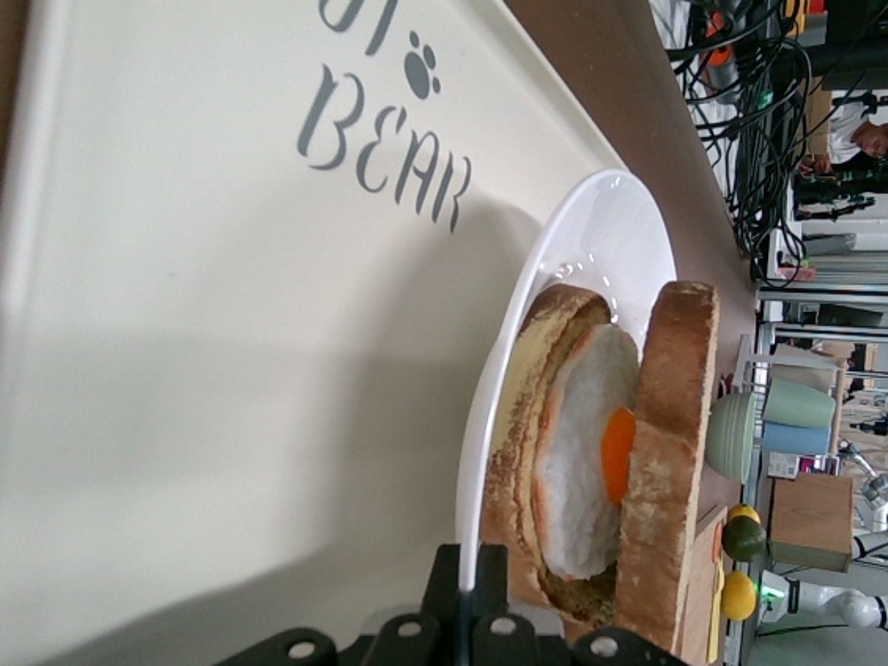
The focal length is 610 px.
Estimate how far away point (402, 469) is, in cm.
20.1
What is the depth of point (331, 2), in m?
0.16
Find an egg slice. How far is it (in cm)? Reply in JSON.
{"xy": [575, 512], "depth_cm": 18.5}
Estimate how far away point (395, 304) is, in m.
0.19
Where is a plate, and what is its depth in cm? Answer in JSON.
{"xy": [603, 241], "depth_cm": 23.3}
